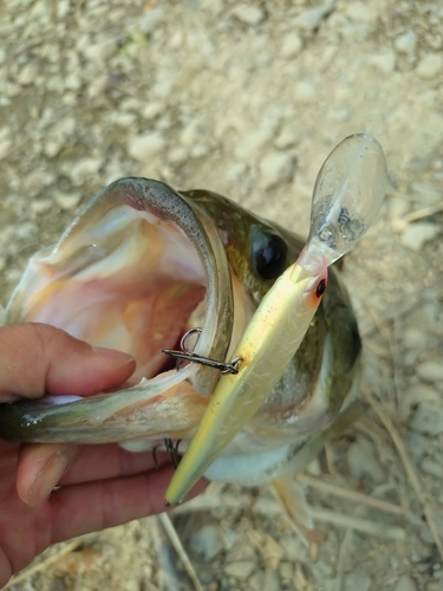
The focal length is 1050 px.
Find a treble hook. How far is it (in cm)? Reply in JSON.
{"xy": [201, 358], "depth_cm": 32.0}
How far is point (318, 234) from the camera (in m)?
0.318
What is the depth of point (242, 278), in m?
0.359
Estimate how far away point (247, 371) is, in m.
0.324
